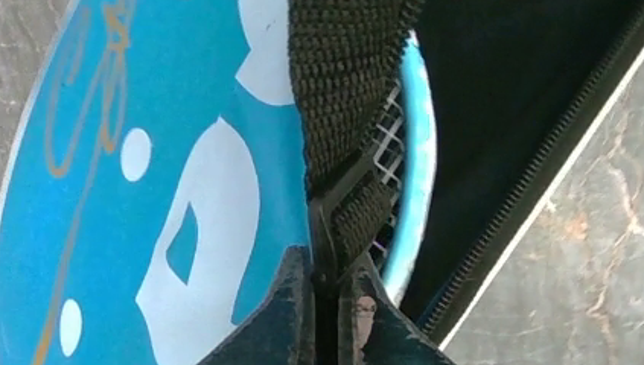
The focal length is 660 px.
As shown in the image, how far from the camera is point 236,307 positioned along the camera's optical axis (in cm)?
16.4

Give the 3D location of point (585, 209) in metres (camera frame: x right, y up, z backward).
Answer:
(0.125, -0.013, -0.309)

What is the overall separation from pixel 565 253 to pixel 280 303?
0.245 m

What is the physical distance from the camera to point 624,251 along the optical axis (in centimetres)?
31.2

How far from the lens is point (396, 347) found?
0.087 m

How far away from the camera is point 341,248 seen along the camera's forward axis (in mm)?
120

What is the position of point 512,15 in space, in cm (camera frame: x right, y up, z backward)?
(6.9, 6.1, -23.7)

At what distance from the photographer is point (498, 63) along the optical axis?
237 mm

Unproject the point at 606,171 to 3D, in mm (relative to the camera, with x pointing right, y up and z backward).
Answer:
(133, 5, -302)

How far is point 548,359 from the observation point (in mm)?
333

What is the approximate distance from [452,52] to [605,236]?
134mm

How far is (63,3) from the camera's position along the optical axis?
30.9cm

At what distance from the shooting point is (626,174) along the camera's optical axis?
0.989 feet

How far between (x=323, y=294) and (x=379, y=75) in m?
0.038

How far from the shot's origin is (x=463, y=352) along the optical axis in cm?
33.7
